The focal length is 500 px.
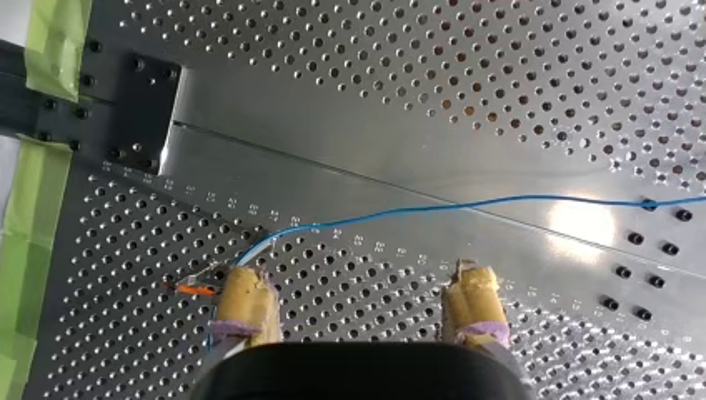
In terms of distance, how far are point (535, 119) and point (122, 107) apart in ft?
1.18

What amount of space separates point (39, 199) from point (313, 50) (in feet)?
0.95

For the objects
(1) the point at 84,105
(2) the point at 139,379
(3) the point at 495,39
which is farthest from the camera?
(2) the point at 139,379

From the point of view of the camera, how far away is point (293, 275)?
0.46 metres

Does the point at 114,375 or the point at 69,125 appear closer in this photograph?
the point at 69,125

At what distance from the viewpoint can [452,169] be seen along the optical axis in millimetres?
435

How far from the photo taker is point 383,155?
438mm

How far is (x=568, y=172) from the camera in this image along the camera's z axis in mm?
427

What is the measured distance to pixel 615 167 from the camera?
0.42 m

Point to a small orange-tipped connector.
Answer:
(193, 289)

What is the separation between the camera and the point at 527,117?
423 mm

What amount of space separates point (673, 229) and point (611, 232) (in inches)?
1.97

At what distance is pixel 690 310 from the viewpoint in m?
0.43

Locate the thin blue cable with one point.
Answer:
(465, 204)

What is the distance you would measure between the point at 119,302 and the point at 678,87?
527 millimetres

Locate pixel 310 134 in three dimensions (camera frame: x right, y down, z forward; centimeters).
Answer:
(-3.9, -7.0, 44.0)

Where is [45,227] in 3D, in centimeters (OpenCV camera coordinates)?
(-28.9, 1.3, 47.1)

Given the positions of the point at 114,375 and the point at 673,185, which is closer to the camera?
the point at 673,185

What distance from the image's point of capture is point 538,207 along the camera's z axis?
433 mm
